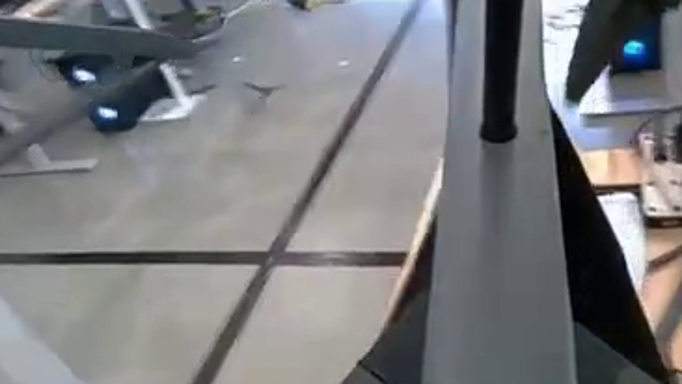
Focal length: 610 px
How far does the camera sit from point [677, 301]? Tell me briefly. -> The distance between the lens and point [677, 301] is 65 cm.
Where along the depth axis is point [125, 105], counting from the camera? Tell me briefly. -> From the viewpoint of this photo, point [125, 105] is 386 cm away.
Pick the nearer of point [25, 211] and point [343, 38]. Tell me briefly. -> Looking at point [25, 211] and point [343, 38], what sits nearer the lens is point [25, 211].
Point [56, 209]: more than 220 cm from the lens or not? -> yes
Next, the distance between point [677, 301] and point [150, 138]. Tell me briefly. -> Going straight from point [677, 301] to point [150, 138] covers 338 cm.
